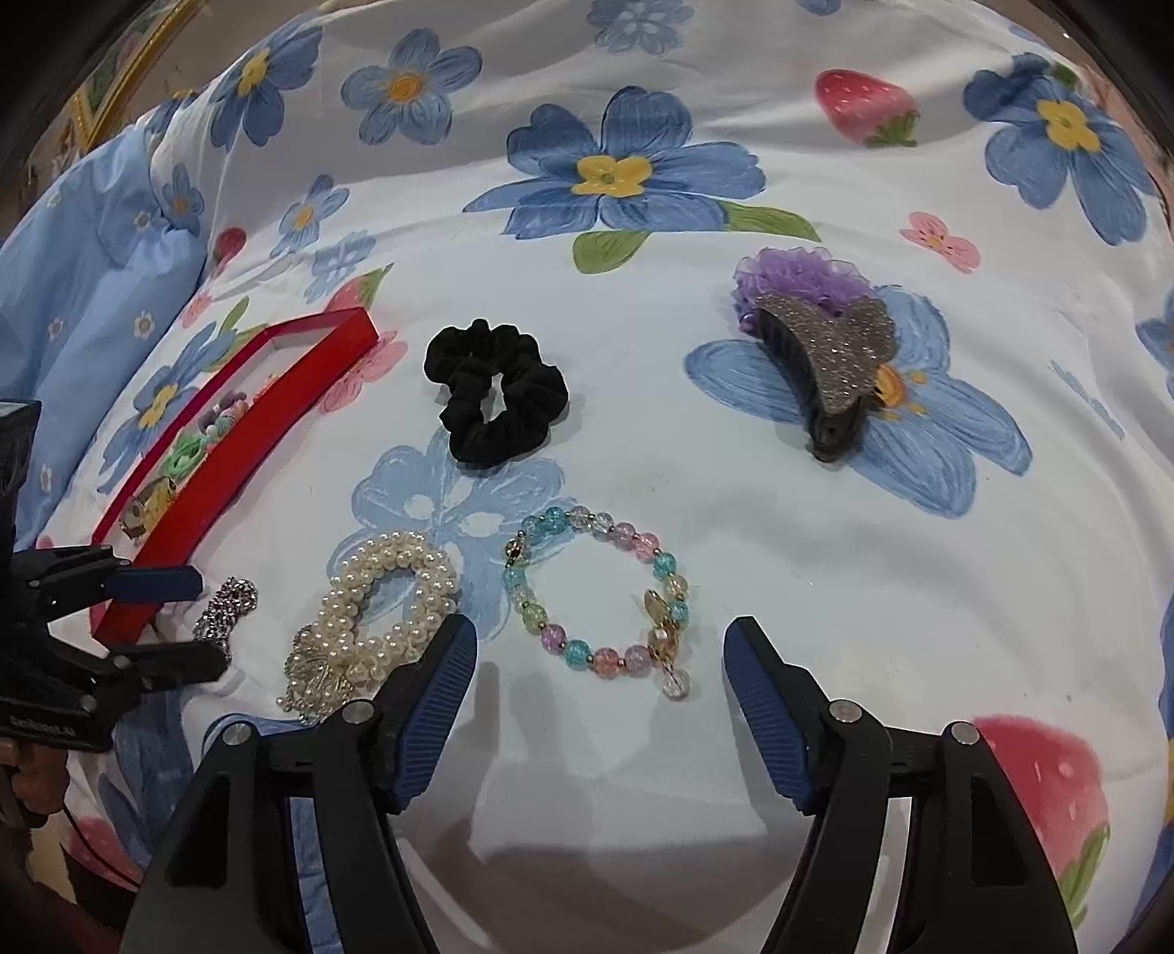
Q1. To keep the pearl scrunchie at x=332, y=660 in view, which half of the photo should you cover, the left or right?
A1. right

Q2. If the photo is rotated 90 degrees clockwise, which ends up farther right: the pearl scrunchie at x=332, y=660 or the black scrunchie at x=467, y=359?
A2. the black scrunchie

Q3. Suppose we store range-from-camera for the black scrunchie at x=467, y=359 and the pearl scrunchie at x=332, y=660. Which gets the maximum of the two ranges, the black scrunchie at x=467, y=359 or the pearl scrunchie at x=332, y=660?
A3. the black scrunchie

